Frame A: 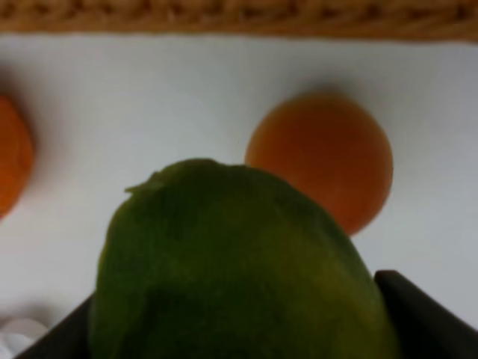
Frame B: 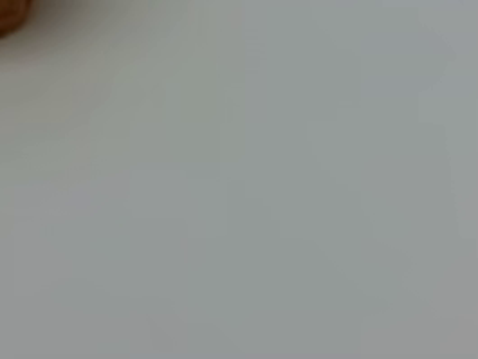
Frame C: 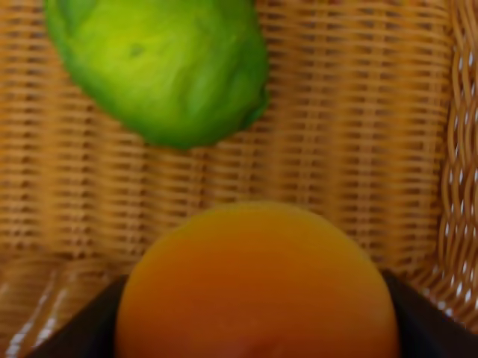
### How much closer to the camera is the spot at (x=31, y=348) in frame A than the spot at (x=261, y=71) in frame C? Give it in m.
0.062 m

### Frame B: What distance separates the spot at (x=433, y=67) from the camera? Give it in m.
roughly 0.525 m

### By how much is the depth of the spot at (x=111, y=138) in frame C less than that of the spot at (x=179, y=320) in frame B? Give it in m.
0.235 m

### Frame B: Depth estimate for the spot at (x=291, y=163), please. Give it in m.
roughly 0.485 m

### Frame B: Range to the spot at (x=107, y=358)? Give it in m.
roughly 0.420 m

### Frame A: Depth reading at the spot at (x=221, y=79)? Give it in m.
roughly 0.220 m

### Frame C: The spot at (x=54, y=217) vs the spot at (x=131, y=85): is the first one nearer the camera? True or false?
false

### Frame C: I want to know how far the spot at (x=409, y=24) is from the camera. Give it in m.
roughly 0.199 m

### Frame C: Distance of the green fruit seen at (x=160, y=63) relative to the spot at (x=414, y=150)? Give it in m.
roughly 0.123 m

